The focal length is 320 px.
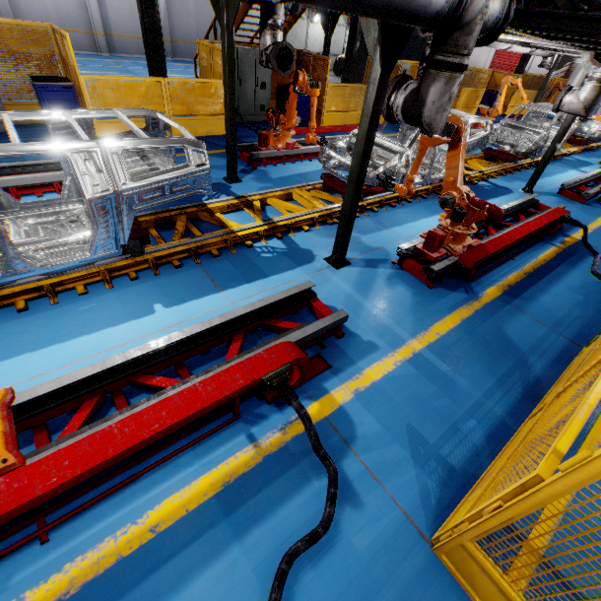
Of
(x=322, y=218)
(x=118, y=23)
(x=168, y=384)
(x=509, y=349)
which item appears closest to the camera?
(x=168, y=384)

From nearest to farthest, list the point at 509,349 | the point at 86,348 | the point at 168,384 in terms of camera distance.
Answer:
the point at 168,384 < the point at 86,348 < the point at 509,349

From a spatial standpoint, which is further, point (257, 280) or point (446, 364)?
point (257, 280)

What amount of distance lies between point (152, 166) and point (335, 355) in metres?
4.19

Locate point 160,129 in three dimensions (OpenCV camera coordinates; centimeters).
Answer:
(-231, -282, 528)

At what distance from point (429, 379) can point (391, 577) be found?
2.10 meters

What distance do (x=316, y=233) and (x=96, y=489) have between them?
5113mm

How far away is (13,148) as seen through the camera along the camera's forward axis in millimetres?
3237

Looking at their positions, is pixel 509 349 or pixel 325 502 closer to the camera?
pixel 325 502

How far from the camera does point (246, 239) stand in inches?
225

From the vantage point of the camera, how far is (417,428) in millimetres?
3412

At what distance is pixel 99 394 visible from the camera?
10.3 ft

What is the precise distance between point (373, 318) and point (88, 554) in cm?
387

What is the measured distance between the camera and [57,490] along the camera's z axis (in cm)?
218

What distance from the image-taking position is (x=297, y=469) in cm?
297

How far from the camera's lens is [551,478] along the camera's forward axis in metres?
1.59

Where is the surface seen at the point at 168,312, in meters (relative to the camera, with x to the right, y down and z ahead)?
(-1.77, 0.17, 4.29)

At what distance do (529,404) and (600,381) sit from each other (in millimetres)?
1874

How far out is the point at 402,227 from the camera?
700 centimetres

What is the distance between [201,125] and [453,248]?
8.66m

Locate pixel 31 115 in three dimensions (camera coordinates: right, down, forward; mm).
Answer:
(-3419, -2345, 4094)

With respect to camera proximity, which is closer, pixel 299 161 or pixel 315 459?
pixel 315 459

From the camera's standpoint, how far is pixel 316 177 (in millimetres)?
8619
